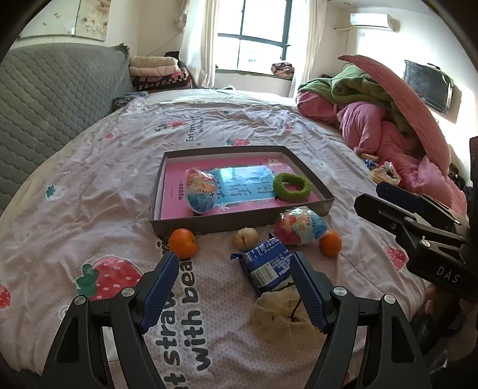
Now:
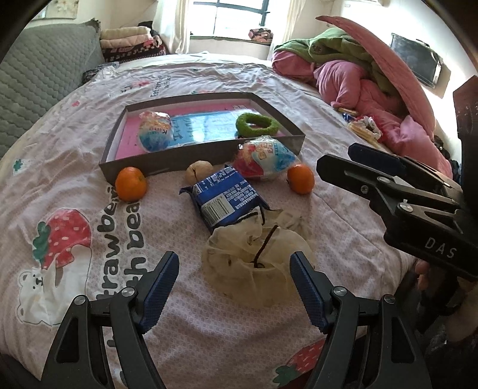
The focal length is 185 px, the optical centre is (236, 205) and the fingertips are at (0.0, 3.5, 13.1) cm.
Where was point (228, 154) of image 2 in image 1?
[269, 219]
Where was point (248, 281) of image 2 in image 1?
[286, 331]
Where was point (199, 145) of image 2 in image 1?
[245, 213]
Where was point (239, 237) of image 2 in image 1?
[281, 300]
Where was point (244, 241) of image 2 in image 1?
[284, 303]
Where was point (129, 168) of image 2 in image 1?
[182, 230]
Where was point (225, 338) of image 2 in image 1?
[268, 373]
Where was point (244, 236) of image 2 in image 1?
[285, 299]
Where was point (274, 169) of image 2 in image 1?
[309, 238]
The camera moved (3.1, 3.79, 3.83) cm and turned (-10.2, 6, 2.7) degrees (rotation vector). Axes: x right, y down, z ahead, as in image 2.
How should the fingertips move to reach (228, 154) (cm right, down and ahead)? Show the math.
Same point in image 1: (269, 219)
Lens distortion: small
Without the rotation = (269, 219) rotated by (10.2, -6, -2.7) degrees = (249, 185)
Disparity in y = 185 - 154 = 31 px
Pixels from centre = 185 - 205 = -20 px
Depth = (focal length · move down - pixels from centre · move ahead) / disparity = (185 · 3.79 - (-20) · 3.83) / 31 = (701.15 - (-76.6)) / 31 = 777.75 / 31 = 25.1 cm
Right of the camera ≈ -1.0 cm
Down from the camera ≈ -7.1 cm
From the fingertips = (right, down, depth) - fingertips = (-1.0, -7.1, 25.1) - (0.0, 3.5, 13.1) = (-1.0, -10.6, 12.0) cm
Is that point where the fingertips would close? no
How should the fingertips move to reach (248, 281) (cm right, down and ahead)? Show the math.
Same point in image 1: (286, 331)
Lens distortion: too large to triangulate
Estimated depth ≈ 13.1 cm
Right of the camera ≈ 0.9 cm
Down from the camera ≈ 5.7 cm
From the fingertips = (right, down, depth) - fingertips = (0.9, 5.7, 13.1) - (0.0, 3.5, 13.1) = (0.9, 2.2, 0.0) cm
Is that point where the fingertips would close? no
